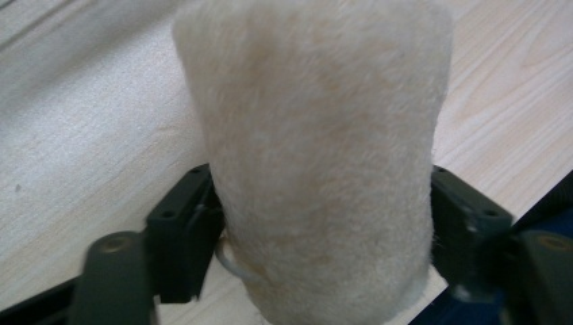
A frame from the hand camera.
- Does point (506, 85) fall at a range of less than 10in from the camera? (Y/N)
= Y
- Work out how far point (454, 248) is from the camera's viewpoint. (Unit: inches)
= 2.9
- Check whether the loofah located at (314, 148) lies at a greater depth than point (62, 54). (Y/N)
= N
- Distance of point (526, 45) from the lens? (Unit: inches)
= 5.4
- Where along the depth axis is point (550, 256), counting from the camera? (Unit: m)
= 0.059
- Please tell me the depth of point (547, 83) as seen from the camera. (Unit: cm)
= 14.6
